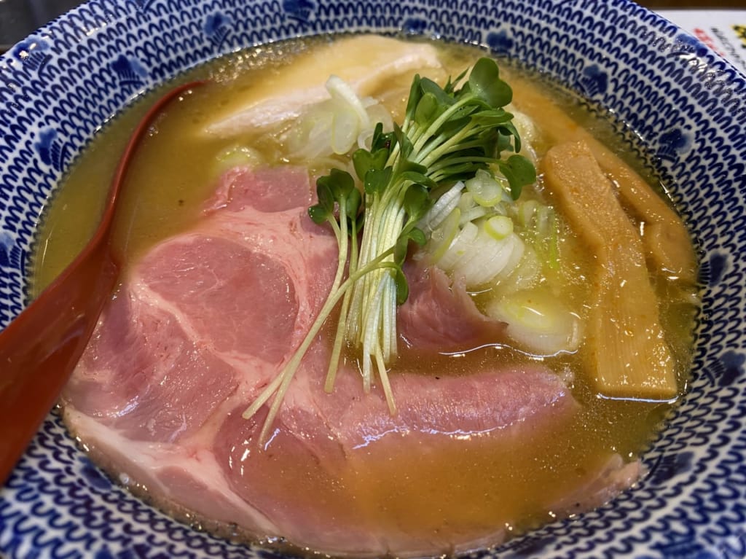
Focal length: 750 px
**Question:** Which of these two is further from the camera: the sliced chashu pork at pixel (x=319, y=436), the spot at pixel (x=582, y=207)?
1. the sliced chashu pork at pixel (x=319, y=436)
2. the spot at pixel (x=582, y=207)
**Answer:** 2.

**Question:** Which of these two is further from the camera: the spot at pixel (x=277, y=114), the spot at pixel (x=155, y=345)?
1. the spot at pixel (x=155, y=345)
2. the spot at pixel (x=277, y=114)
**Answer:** 2.

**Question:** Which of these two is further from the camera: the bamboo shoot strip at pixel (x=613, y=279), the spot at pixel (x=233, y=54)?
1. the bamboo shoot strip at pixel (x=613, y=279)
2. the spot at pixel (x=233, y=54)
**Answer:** 2.

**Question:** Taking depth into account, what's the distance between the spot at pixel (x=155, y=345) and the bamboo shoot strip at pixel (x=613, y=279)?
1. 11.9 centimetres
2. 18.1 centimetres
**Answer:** 1.

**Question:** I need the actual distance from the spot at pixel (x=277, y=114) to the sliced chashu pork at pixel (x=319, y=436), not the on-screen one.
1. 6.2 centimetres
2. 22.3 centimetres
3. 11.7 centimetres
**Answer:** 3.

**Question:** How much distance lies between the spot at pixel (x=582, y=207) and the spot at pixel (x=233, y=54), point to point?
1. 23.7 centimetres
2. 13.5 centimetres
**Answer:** 2.

